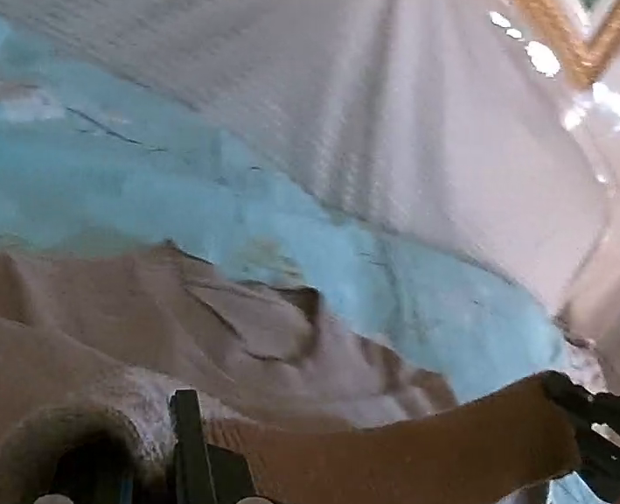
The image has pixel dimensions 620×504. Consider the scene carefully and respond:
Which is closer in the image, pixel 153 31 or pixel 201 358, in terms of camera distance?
pixel 201 358

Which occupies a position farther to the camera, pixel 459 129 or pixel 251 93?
pixel 459 129

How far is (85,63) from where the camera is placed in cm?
40.9

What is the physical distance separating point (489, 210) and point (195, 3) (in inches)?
21.63

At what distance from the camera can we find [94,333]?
25.2 centimetres

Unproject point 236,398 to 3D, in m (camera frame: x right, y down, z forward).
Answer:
(-0.041, 0.086, 0.309)

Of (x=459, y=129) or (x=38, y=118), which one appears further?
(x=459, y=129)

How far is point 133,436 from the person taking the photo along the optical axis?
8.7 centimetres

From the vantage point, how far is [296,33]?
1.601ft

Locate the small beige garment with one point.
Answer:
(76, 325)

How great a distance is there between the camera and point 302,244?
19.95 inches

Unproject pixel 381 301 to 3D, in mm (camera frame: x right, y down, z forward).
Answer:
(78, 52, 575)

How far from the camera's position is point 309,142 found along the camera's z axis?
0.570 meters

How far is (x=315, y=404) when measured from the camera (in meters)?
0.369

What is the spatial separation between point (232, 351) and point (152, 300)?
64 millimetres

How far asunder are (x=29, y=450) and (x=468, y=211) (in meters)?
0.750

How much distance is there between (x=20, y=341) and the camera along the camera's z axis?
194mm

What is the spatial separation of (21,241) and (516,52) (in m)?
0.709
